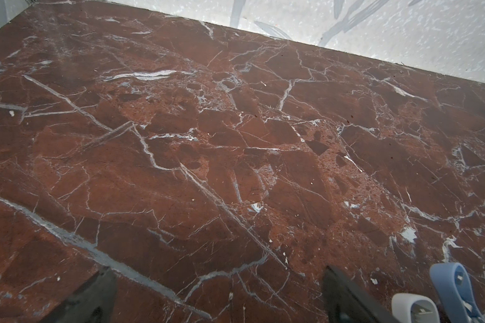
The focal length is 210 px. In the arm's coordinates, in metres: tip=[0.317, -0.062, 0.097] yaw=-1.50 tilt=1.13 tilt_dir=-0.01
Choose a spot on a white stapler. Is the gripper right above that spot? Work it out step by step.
White stapler: pixel (416, 313)
Where the gripper would land: (195, 302)
Gap right in the image: about 0.163 m
Gap up in the image: about -0.008 m
Image right, in the arm's axes = (cos(yaw), sin(yaw)) = (cos(-1.50), sin(-1.50)) = (0.071, -0.997)
Image up, in the arm's axes = (-sin(yaw), cos(yaw)) = (0.997, 0.071)
Move = gap right * image right + gap up * image up = 0.163 * (0.071, -0.997) + (-0.008) * (0.997, 0.071) = (0.004, -0.163) m
New position = tip + move = (0.317, -0.062) + (0.004, -0.163) = (0.321, -0.225) m
Length of the move = sqrt(0.004^2 + (-0.163)^2) = 0.163 m
Lined up (within 0.02 m)? 0.163 >= 0.02, so no
